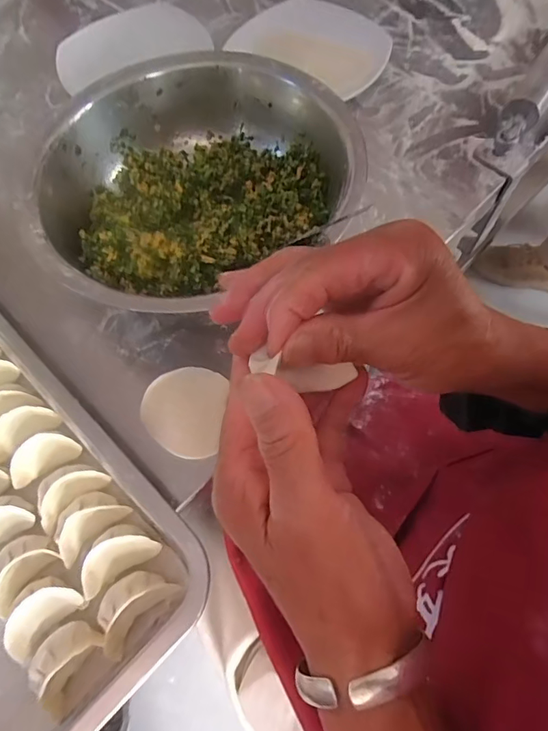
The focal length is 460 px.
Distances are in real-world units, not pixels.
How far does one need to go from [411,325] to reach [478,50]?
545 mm

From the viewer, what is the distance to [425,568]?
0.938 feet

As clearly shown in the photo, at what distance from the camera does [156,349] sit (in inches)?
16.18

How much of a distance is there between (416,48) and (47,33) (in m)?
0.485

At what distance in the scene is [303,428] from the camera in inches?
6.66

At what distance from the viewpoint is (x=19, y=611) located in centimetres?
30.2

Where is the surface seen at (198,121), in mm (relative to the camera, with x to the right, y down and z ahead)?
(-79, -255, 486)

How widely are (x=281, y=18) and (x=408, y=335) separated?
0.567 m

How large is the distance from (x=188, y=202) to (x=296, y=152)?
0.386 feet

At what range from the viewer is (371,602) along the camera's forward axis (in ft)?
0.531

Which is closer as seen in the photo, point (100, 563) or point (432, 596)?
point (432, 596)

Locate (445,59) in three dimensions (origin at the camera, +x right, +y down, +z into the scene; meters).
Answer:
(0.205, -0.365, 0.554)

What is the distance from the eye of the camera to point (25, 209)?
382mm

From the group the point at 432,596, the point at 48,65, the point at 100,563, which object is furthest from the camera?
the point at 48,65

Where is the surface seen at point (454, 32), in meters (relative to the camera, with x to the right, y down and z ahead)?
(0.223, -0.412, 0.575)

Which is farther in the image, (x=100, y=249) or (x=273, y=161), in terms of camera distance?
(x=273, y=161)

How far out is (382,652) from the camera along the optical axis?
0.166m

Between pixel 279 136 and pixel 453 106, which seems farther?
pixel 453 106

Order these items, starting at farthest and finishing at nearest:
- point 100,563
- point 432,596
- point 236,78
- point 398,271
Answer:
point 236,78, point 100,563, point 432,596, point 398,271

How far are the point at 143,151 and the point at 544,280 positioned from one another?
3.297 feet

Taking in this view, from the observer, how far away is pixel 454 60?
55.2 centimetres

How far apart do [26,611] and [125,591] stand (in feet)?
0.211

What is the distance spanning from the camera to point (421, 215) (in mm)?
461
